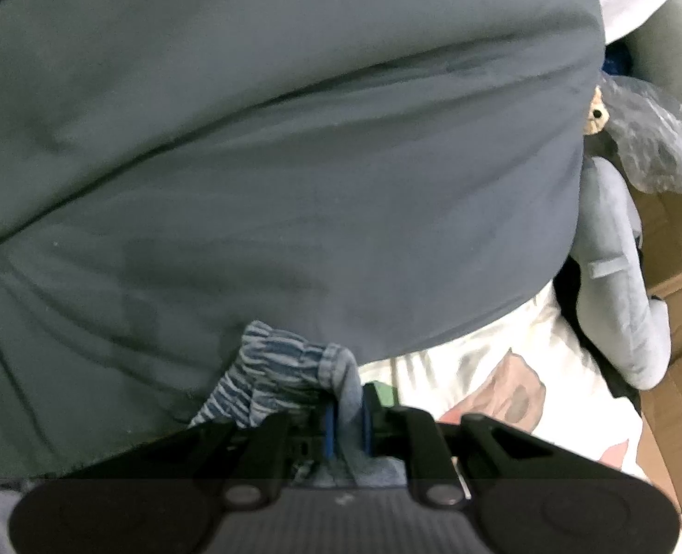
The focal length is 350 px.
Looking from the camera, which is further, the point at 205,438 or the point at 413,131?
the point at 413,131

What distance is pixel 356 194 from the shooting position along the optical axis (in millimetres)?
155

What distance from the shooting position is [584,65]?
0.171 meters

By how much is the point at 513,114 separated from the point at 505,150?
0.89 inches

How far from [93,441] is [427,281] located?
0.224 m

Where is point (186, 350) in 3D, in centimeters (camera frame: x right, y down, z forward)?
(-7.5, 3.5, 15.7)

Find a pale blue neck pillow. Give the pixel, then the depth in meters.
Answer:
(622, 287), 0.260 meters

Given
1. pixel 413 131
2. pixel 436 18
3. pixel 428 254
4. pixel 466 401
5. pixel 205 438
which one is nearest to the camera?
pixel 205 438

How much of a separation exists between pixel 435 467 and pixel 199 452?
53 millimetres

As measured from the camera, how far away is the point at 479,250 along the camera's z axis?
0.217m

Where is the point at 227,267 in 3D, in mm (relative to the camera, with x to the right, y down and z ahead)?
(-48, -5, 143)

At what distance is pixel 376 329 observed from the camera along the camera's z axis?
21.6cm

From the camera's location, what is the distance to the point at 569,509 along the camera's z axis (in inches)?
1.71

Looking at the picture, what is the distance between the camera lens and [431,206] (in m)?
0.178

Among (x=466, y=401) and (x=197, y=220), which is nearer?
(x=197, y=220)

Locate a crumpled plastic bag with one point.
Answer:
(654, 134)

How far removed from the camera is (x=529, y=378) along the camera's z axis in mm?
281

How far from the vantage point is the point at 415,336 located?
0.243m

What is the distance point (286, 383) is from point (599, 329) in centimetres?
33.3
